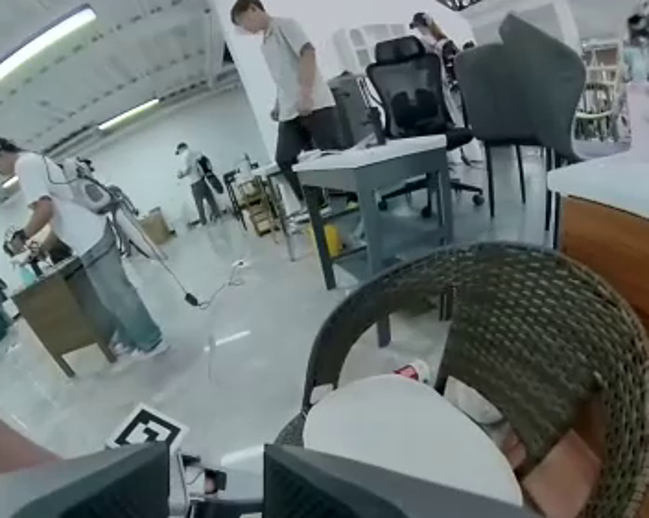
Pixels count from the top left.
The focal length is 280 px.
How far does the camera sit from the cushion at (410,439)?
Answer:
About 0.442 m.
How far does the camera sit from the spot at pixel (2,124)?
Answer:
About 2.088 m.
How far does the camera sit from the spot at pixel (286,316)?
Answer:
About 1.639 m.
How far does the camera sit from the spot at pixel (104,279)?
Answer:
About 1.219 m.
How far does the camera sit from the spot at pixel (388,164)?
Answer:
About 1.006 m.
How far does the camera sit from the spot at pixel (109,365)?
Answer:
About 1.425 m.
